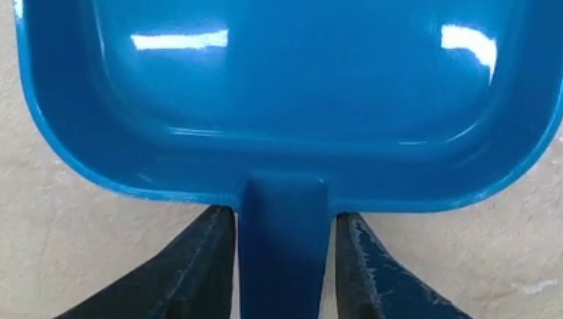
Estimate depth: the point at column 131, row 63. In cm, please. 14.9 cm
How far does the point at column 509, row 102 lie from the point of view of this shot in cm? 14.0 cm
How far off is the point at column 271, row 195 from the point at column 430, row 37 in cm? 5.2 cm
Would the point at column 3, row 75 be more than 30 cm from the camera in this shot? no
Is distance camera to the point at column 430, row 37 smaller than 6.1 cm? no
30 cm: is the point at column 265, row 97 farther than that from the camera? no
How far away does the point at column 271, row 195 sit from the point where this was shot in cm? 13.7 cm
